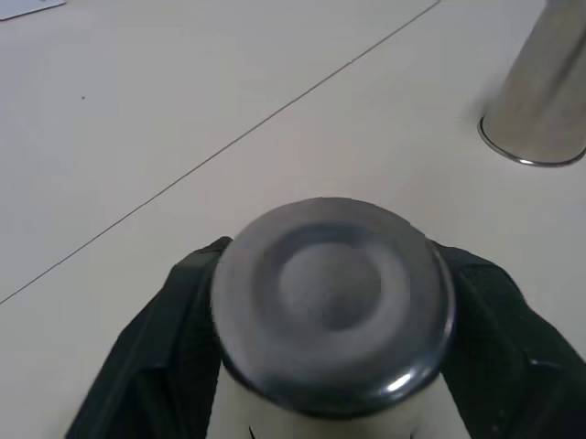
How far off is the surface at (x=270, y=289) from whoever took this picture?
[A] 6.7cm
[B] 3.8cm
[A] 6.7cm
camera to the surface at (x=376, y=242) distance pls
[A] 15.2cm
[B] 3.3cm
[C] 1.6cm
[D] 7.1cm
[D] 7.1cm
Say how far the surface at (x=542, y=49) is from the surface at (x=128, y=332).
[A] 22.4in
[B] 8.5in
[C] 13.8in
[B] 8.5in
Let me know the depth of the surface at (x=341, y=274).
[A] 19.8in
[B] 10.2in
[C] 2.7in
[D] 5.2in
[C] 2.7in
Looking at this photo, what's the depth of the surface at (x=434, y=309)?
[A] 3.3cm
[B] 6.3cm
[B] 6.3cm
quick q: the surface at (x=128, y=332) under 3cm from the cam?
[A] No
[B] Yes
[A] No
